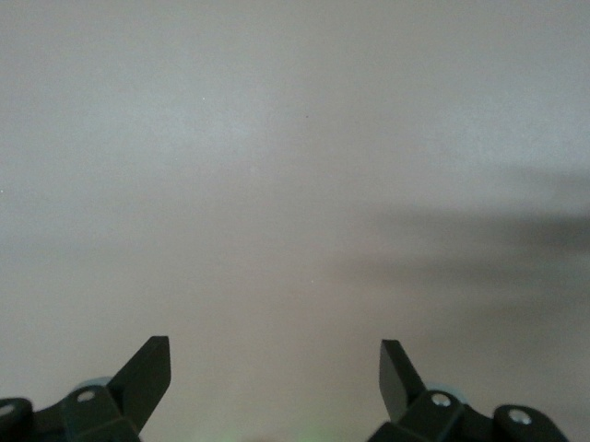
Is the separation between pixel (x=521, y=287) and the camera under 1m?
yes
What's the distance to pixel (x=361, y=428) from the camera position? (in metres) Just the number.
0.655
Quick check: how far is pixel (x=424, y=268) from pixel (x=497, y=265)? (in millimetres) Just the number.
122
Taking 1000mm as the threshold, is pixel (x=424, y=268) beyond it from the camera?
no
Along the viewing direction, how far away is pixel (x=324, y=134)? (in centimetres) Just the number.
57.8
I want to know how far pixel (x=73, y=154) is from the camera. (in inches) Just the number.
23.6
